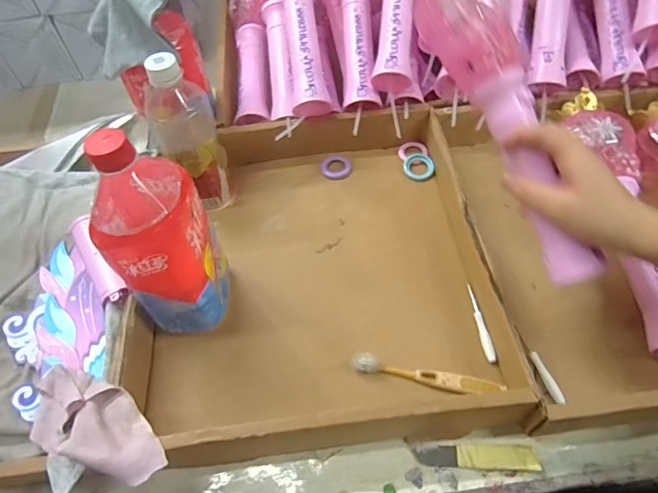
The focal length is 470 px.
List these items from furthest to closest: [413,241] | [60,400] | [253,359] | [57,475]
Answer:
[413,241] > [253,359] > [60,400] > [57,475]

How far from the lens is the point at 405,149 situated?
610mm

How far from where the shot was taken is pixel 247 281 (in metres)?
0.51

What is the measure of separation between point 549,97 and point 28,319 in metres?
0.63

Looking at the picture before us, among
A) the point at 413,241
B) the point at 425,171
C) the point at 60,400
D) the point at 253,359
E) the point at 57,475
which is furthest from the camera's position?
the point at 425,171

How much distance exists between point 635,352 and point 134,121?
1.919ft

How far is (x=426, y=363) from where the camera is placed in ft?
1.48

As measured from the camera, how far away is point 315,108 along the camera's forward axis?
573 mm

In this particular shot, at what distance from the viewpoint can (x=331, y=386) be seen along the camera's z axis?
43.6 centimetres

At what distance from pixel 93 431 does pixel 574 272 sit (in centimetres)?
40.3

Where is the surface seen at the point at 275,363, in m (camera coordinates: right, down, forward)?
(-0.051, 0.114, 0.458)

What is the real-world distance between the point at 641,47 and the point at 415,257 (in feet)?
1.24

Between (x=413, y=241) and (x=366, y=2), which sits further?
(x=366, y=2)

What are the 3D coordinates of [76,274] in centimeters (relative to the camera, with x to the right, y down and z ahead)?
(-25.2, 2.8, 47.1)

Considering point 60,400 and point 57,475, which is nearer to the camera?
point 57,475

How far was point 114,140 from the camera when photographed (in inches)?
13.00

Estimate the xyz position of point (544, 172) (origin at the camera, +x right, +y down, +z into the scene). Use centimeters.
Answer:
(17.9, -6.2, 39.2)

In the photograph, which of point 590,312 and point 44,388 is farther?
point 590,312

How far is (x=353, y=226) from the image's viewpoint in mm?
546

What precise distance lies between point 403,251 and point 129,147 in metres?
0.30

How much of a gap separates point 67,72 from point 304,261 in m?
0.51

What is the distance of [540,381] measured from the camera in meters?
0.44

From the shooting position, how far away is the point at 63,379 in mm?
411
